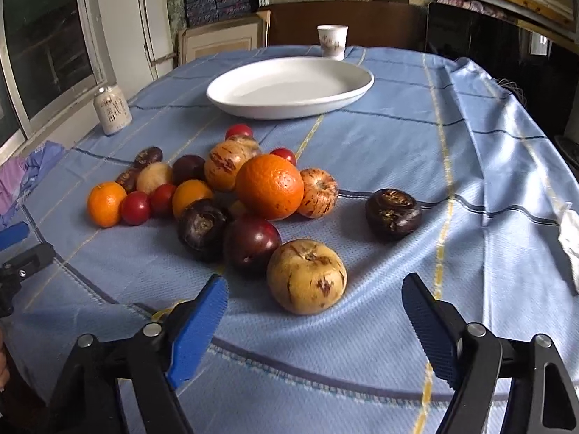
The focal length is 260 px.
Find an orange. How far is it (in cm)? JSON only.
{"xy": [270, 187], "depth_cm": 15.8}
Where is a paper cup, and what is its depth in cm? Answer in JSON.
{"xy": [331, 36], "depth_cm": 51.5}
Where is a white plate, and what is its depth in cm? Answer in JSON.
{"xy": [296, 85], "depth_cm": 41.7}
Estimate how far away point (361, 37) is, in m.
1.167
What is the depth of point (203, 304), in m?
0.085
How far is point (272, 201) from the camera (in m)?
0.161
